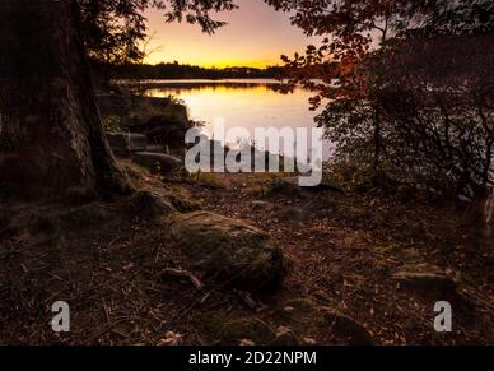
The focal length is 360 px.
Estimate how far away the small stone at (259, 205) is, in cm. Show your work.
Edge pixels: (251, 206), (270, 206)
Real size ≈ 30.8 cm
Size in pixels = 270 - 251 = 19 px
Distance = focal length · real size / size in pixels = 360 · 30.8 / 19 = 583.6 cm
